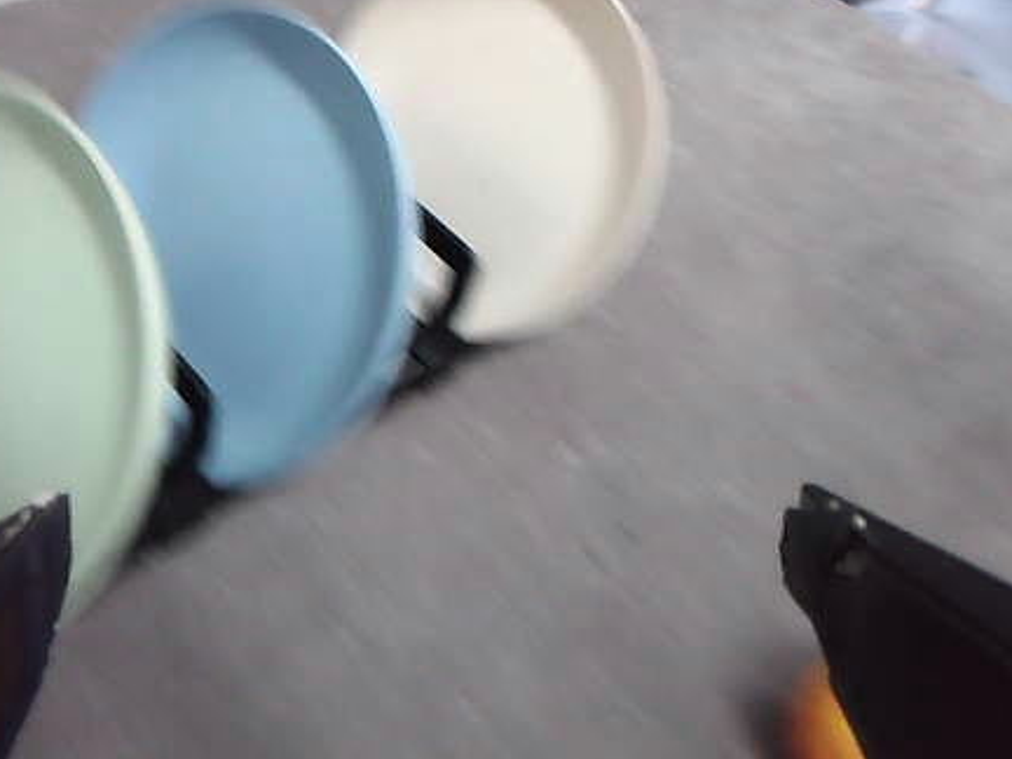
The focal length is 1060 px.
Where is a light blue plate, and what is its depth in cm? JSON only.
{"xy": [237, 122], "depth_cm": 47.5}
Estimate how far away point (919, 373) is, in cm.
63.8
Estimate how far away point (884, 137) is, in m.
0.821
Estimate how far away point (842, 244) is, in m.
0.714
